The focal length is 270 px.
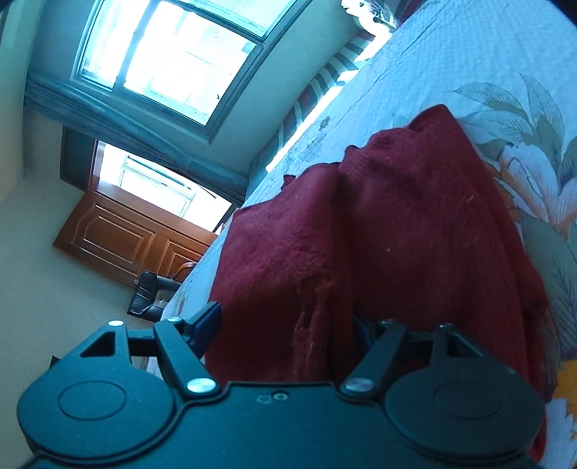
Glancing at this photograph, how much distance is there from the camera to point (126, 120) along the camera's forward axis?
1.647 meters

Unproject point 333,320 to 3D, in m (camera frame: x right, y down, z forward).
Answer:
(0.022, 0.032, 0.111)

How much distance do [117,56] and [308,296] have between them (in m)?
2.375

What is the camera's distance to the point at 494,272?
8.9 cm

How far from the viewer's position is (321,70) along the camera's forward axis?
1.486 metres

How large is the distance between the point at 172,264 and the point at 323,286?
2.624 metres

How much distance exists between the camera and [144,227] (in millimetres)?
2487

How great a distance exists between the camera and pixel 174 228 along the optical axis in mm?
2697

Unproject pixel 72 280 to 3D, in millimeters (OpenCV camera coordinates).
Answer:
(-1907, 316, 1876)

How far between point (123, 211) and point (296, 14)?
2361mm

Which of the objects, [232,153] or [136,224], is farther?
[136,224]

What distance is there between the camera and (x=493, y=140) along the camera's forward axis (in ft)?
0.390

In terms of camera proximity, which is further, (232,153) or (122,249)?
(122,249)

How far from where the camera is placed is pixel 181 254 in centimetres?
260.4

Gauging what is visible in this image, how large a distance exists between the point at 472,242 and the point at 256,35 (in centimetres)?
192.9

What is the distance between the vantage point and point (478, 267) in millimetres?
96

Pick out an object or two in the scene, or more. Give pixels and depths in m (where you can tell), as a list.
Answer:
- window (173, 61)
- wooden cabinet (126, 238): 2.319 m
- dark chair (155, 292): 2.091 m

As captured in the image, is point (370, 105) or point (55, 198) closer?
point (370, 105)
